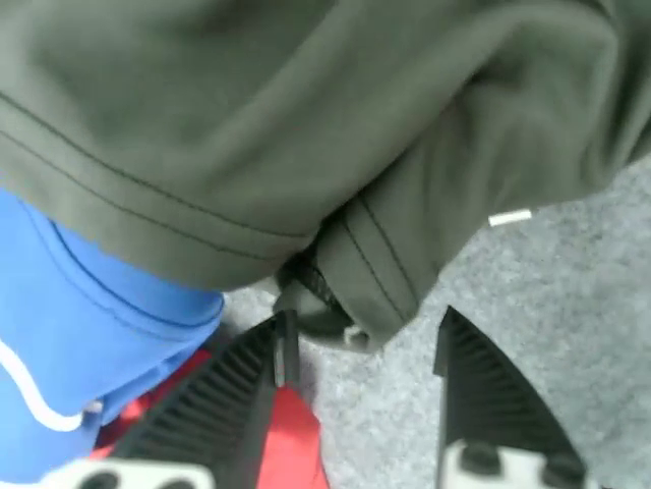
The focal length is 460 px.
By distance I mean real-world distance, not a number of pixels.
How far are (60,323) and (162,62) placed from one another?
0.065 meters

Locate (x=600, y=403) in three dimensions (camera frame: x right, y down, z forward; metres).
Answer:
(0.107, 0.061, 0.179)

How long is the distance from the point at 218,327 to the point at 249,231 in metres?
0.081

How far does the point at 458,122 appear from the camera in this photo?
0.125m

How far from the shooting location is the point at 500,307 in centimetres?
16.7

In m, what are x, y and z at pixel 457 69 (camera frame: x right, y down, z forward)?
(0.033, -0.043, 0.114)

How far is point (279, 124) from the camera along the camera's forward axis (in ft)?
0.338

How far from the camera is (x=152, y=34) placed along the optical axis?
0.355 ft

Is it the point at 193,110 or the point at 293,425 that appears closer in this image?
the point at 193,110

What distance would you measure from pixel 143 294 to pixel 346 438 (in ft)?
0.391

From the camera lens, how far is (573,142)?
125 mm

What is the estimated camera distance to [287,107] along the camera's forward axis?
10.3 centimetres

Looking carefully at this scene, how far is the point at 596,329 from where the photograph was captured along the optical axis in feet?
0.553

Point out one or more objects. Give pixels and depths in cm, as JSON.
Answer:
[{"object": "blue shirt", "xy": [93, 326], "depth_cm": 10.6}]

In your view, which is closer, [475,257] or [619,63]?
[619,63]

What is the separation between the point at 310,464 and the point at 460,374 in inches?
3.21

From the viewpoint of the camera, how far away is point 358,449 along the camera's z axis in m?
0.191

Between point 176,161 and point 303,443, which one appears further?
point 303,443
